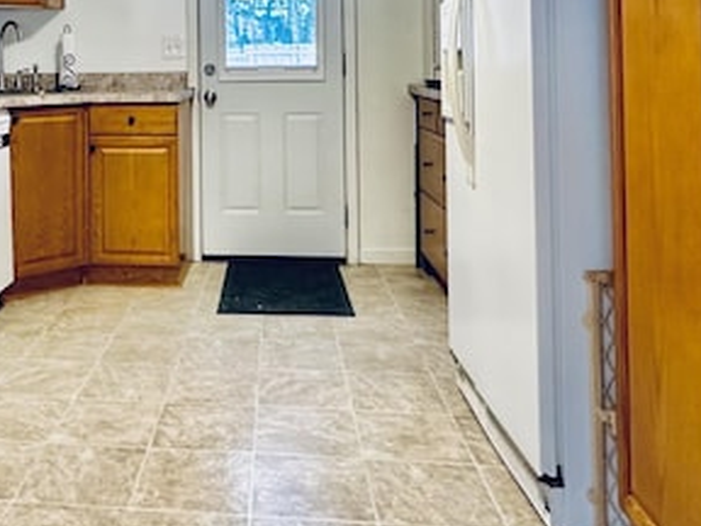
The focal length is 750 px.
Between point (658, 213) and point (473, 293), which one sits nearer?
point (658, 213)

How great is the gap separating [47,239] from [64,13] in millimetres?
1392

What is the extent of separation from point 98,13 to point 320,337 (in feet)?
7.40

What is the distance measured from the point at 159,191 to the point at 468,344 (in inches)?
71.5

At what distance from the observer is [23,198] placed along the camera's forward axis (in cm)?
318

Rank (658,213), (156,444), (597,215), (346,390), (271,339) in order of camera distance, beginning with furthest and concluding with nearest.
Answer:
(271,339) > (346,390) > (156,444) > (597,215) > (658,213)

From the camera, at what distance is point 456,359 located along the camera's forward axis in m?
2.51

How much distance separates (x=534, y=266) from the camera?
1.71 m

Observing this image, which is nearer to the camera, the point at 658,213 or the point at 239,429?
the point at 658,213

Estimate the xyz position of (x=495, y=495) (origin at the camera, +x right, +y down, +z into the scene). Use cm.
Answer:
(32, 53, 193)

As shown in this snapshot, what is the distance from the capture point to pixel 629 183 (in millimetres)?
1483

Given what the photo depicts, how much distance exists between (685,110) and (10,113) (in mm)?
2704

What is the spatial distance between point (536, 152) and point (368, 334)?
1.52 meters

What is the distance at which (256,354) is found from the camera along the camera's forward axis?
9.11 ft

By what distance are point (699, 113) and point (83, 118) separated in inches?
112

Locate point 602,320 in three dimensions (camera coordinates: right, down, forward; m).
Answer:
(0.51, 0.11, 1.72)

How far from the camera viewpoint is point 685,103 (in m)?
1.25

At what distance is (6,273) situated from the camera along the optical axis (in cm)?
302

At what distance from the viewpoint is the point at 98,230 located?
3.51 m

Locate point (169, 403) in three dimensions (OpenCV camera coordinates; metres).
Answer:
(-0.57, 0.43, 2.33)

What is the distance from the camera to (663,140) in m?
1.34

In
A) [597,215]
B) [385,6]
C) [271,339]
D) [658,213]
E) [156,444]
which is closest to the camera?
[658,213]

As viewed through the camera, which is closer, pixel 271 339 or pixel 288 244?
pixel 271 339
